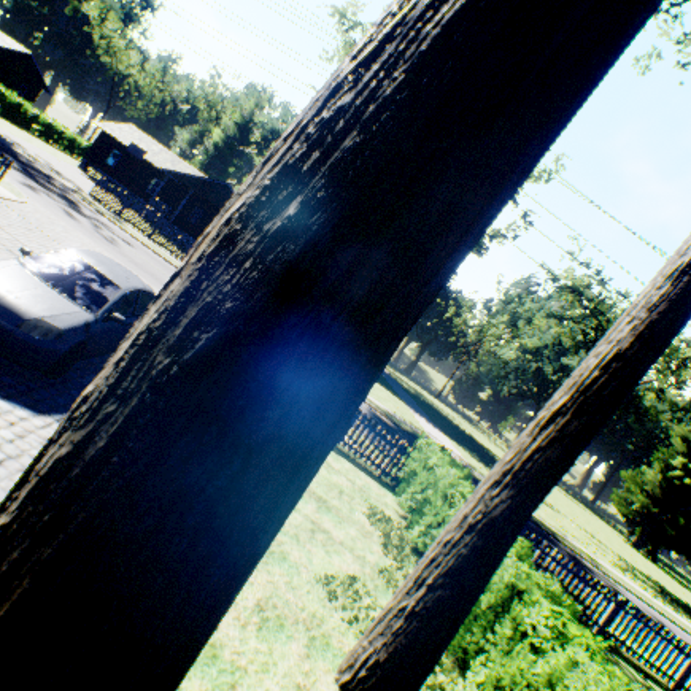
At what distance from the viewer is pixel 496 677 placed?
7960 mm

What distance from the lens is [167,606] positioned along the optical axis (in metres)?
1.45

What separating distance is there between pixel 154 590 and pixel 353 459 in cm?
1457

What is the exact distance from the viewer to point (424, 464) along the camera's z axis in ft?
47.4

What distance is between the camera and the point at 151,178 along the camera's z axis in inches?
1808

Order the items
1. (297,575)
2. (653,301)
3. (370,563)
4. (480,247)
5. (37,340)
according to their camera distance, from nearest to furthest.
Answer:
(653,301)
(37,340)
(297,575)
(370,563)
(480,247)

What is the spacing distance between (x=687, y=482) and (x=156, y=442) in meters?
75.7

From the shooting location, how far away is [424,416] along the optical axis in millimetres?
44676

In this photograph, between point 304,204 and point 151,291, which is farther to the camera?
point 151,291

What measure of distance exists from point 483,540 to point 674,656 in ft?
48.8

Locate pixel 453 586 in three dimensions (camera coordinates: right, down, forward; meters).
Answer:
(1.11, 2.53, 5.92)

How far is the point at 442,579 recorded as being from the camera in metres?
5.97

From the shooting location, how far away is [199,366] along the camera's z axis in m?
1.36

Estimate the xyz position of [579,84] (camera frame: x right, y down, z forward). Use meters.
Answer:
(0.68, -0.77, 1.49)

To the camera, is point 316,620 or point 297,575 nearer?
point 316,620

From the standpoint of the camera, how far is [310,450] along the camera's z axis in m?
1.52

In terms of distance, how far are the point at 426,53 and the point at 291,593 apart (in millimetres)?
7152

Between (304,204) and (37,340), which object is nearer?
(304,204)

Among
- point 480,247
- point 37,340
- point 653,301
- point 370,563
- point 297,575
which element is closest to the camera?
point 653,301

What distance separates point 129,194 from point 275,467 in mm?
51457

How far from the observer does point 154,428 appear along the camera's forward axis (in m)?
1.37

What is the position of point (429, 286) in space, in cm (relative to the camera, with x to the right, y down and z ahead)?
(24, -18, 151)

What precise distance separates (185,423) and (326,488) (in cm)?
1083
